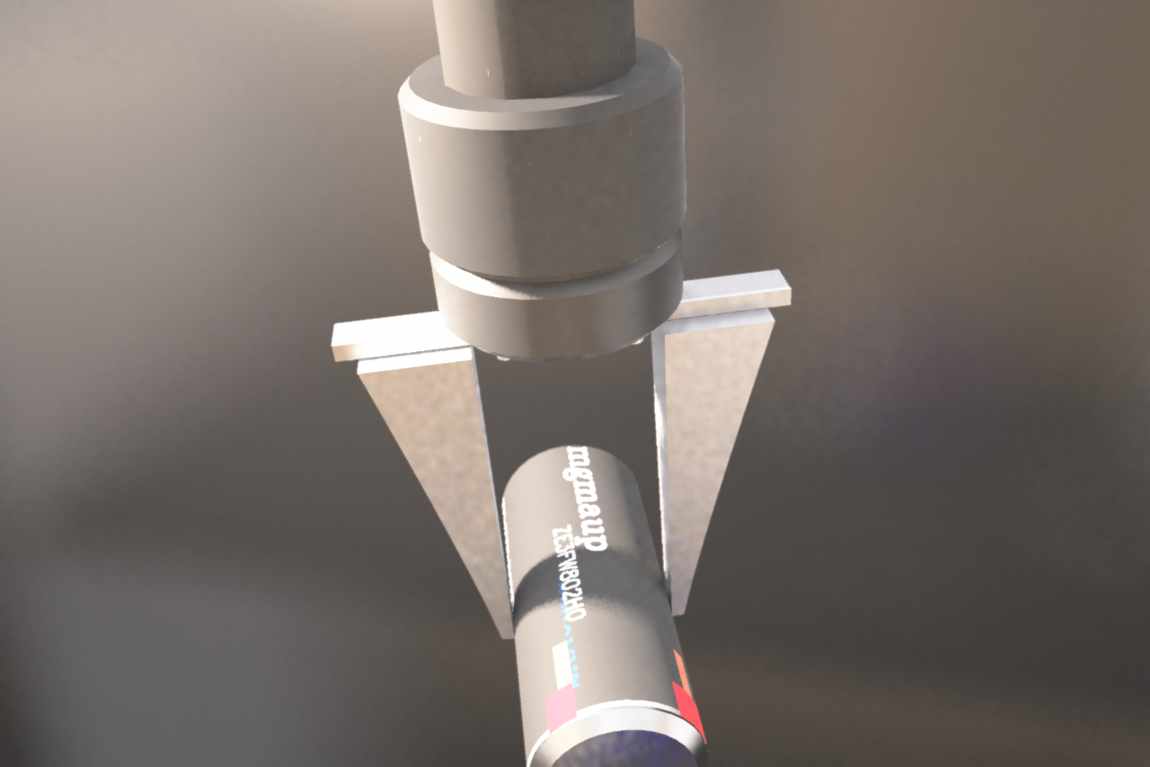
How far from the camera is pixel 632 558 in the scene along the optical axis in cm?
36.1

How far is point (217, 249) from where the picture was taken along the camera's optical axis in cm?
58.5

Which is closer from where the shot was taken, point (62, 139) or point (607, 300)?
point (607, 300)

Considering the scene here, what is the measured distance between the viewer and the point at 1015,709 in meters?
0.602

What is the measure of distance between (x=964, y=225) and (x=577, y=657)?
0.289 m

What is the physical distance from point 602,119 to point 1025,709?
0.494 m

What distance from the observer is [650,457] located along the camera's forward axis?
0.583 metres

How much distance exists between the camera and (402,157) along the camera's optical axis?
539 millimetres

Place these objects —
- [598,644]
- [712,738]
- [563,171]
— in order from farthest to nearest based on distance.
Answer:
[712,738] → [598,644] → [563,171]

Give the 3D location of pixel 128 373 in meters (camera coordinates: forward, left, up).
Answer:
(0.636, 0.261, 0.006)

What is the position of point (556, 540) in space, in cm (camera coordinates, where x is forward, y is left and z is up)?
(36.6, 0.6, -5.3)

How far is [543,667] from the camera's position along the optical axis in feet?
1.073

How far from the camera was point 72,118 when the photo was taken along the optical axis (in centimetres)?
57.0

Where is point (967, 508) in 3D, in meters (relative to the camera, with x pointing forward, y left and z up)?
(0.555, -0.200, -0.064)

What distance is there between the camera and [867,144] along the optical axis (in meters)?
0.487

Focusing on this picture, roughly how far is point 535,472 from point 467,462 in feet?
0.284

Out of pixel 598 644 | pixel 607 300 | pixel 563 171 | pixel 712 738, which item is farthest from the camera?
pixel 712 738

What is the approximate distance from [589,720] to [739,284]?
0.422ft

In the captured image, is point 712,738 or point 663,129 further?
point 712,738

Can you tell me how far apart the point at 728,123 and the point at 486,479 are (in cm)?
24.8

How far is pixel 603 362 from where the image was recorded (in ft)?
1.851

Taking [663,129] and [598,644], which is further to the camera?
[598,644]

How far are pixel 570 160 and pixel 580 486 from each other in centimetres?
16.7
